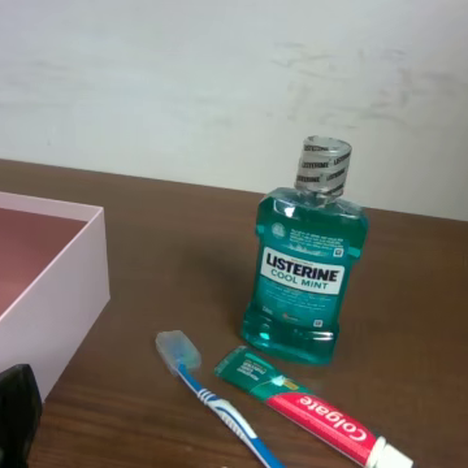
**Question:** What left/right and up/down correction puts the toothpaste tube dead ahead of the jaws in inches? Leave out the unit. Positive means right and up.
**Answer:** (1.4, -5.8)

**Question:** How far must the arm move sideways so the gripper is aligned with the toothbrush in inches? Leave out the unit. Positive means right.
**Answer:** -2.1

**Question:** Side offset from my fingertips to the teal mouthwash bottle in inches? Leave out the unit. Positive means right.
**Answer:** 1.7

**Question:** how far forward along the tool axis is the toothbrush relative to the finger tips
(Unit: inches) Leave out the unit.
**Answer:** 7.5

